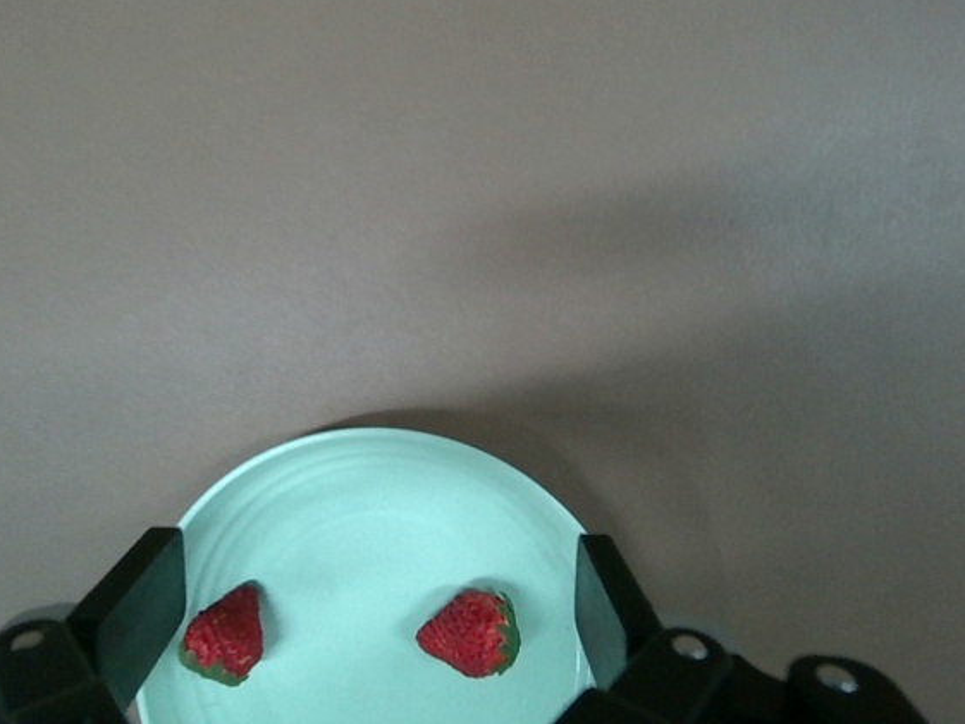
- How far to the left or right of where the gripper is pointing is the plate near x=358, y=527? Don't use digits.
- left by seventeen millimetres
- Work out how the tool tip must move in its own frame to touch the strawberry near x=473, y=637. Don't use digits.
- right by twenty-nine millimetres, down by sixty-seven millimetres, forward by eighty-three millimetres
